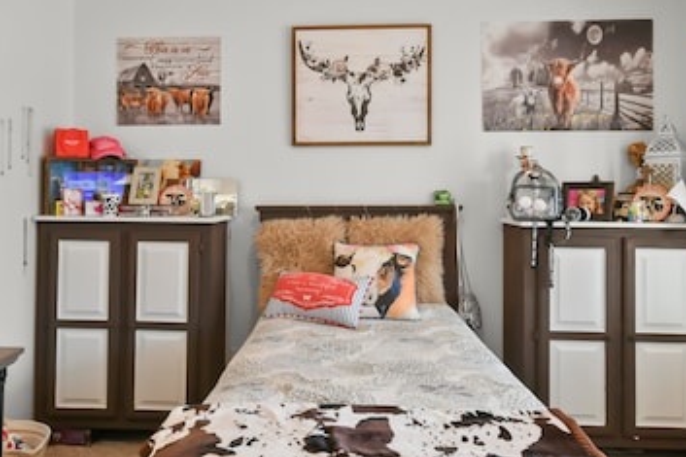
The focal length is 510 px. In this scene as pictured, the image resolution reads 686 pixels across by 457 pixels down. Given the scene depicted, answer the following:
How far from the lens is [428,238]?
2951 mm

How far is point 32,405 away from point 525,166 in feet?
9.84

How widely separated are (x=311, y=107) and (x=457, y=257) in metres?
1.25

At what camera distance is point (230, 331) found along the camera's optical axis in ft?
10.4

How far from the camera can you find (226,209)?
306 centimetres

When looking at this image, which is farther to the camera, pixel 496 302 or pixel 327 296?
pixel 496 302

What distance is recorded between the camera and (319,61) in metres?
3.04

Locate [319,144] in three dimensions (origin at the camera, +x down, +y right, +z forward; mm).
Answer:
(-518, -144, 3087)

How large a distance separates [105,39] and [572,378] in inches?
130

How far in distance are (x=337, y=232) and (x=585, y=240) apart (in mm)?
1315

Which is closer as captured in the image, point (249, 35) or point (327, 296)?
point (327, 296)

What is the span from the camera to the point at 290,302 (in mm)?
2626

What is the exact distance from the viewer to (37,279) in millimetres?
2819

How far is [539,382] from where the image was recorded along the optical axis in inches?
107

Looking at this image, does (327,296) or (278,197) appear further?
(278,197)

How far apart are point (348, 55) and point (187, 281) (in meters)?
1.61

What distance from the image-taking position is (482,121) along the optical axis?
303 cm

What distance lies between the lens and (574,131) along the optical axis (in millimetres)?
2991

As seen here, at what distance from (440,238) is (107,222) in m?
1.84

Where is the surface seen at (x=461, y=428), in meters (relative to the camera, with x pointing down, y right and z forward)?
(0.54, 0.32, 1.46)

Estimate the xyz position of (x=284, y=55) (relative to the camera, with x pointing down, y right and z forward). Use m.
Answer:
(-1.07, -0.36, 3.06)
